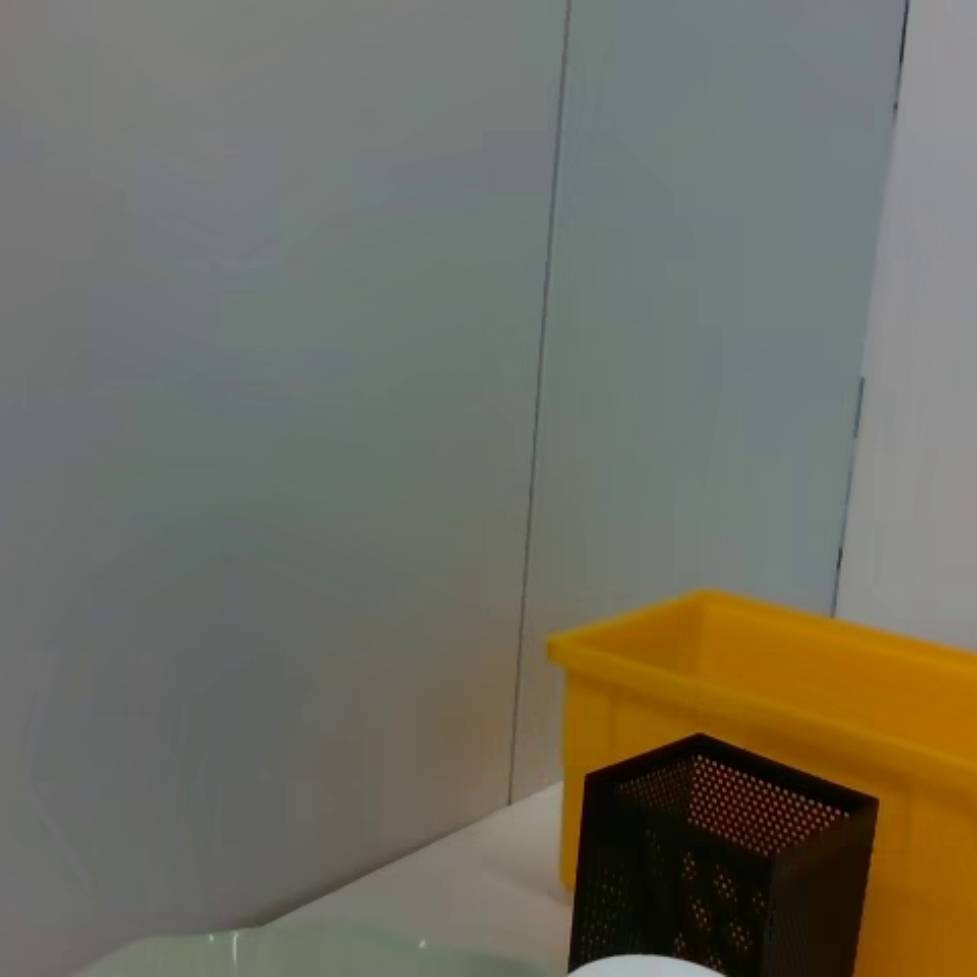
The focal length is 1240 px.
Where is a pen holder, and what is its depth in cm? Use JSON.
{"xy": [719, 866], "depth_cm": 39.3}
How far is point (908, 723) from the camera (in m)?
0.570
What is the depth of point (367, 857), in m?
0.585
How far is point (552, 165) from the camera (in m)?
0.603
